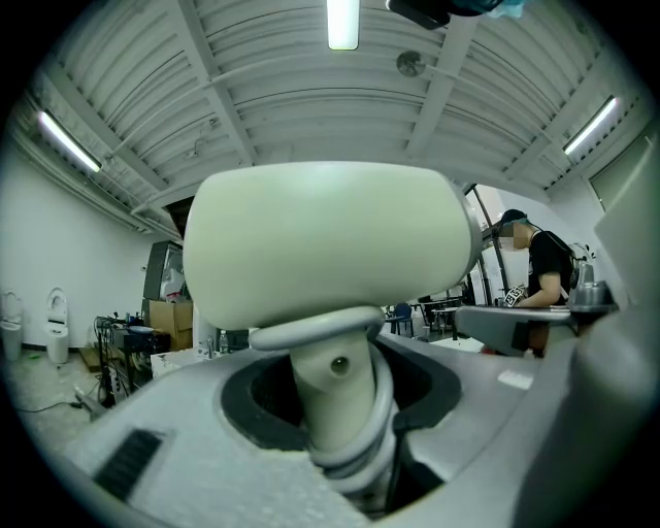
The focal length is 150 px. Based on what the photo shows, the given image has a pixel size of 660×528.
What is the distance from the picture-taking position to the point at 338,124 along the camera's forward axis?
132.6cm

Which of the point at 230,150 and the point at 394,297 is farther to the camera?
the point at 230,150

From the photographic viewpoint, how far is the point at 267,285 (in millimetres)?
59

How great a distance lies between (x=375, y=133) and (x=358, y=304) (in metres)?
2.06

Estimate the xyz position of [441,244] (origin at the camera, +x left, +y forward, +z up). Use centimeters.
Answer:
(-5.3, 6.8, 0.9)

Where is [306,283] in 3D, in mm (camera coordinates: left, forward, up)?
(11, 61, -8)

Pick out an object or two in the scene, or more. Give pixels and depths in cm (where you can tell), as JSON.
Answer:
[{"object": "person", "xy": [537, 267]}, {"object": "barrel", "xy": [330, 241], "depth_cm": 5.9}]

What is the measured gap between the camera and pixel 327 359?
6.4cm

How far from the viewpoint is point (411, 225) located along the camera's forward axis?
64mm

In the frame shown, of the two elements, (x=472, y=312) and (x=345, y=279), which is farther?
(x=472, y=312)

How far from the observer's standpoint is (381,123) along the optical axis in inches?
51.14

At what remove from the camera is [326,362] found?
0.208 ft

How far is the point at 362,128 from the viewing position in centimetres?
137.2

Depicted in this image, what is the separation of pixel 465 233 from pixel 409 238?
3.9cm

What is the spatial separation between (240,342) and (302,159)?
2.06 metres

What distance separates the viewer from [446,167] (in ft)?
5.23

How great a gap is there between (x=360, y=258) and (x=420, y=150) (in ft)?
7.32

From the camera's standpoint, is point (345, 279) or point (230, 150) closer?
point (345, 279)
